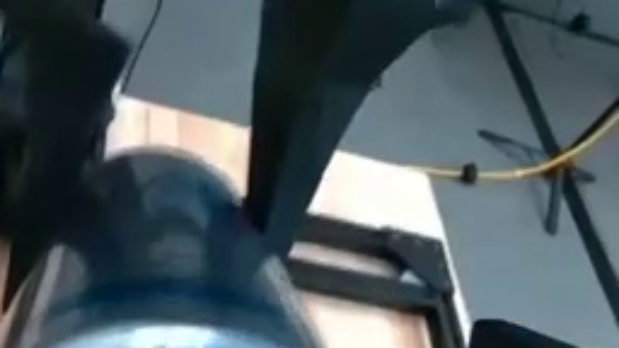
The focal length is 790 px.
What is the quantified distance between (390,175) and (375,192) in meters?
0.04

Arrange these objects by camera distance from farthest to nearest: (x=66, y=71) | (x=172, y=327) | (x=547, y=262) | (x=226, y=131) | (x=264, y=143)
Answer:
(x=547, y=262) > (x=226, y=131) > (x=264, y=143) > (x=66, y=71) > (x=172, y=327)

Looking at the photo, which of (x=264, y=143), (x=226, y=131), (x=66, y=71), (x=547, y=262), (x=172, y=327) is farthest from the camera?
(x=547, y=262)

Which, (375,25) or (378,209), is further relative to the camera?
(378,209)

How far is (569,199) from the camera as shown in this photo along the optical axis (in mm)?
2632

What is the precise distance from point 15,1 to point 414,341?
581 millimetres

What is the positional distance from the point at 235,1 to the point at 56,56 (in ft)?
8.16

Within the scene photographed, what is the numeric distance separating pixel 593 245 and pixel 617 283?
134 millimetres

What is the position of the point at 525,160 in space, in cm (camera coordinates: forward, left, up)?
(267.9, -66.1, 3.8)

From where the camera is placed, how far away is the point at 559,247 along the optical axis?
2.44 m

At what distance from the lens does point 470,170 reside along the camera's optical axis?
8.152 feet

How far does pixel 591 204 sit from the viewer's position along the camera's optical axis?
2677 mm

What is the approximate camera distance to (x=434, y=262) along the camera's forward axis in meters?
0.73

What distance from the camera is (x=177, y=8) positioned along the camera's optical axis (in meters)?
2.41

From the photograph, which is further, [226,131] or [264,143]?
[226,131]

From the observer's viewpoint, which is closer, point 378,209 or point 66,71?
point 66,71

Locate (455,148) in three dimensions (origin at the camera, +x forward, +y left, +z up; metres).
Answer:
(2.565, -0.430, 0.075)

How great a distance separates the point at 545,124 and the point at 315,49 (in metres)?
2.80

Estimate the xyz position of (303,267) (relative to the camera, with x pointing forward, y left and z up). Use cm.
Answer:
(67.0, 0.8, -7.8)

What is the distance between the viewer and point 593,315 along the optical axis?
90.17 inches

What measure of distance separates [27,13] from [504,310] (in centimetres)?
209.3

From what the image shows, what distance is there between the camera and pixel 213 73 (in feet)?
7.43

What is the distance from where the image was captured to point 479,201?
2.42m
